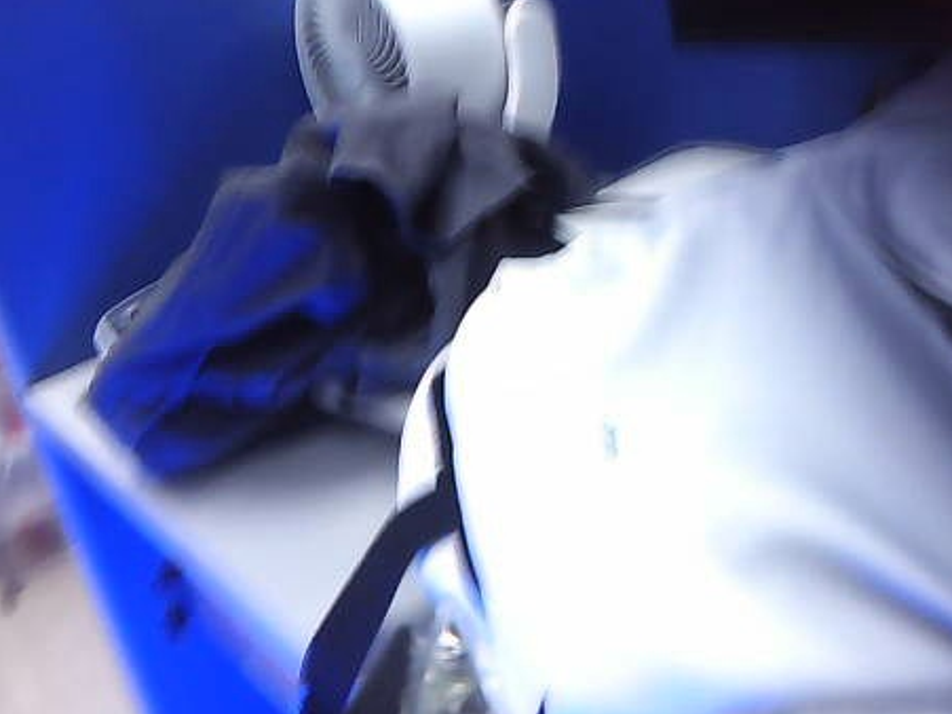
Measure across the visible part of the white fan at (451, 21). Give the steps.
Actual size ~ 24.0 cm
Endpoints: (295, 6), (556, 32)
Size in pixels = sqrt((556 - 295)**2 + (32 - 6)**2) = 262 px
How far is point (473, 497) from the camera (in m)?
0.41
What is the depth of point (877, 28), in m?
0.62
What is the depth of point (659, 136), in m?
0.96
